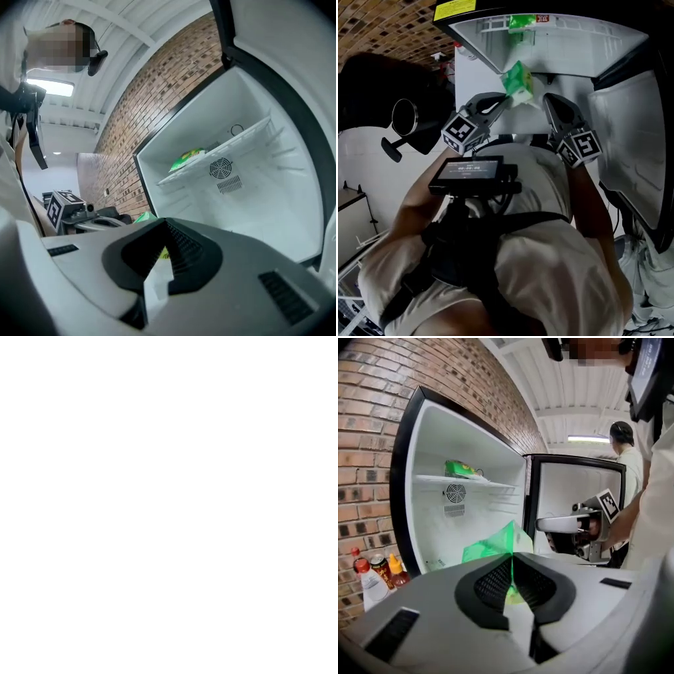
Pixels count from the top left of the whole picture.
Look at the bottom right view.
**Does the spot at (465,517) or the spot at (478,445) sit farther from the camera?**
spot at (465,517)

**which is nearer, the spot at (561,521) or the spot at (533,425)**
spot at (561,521)

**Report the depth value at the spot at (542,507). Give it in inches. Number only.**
14.9

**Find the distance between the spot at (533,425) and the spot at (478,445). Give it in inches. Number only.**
73.2

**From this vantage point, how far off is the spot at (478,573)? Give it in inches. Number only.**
2.6

